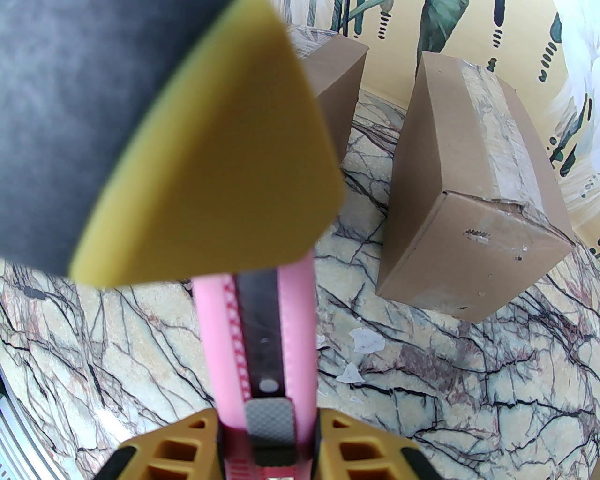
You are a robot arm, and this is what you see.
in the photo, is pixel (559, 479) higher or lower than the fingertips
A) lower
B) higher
A

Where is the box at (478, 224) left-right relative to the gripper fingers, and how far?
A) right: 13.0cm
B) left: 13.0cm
A

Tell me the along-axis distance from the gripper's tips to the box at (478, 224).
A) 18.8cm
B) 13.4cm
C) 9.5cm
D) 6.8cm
C

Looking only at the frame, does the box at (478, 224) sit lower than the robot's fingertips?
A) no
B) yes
A

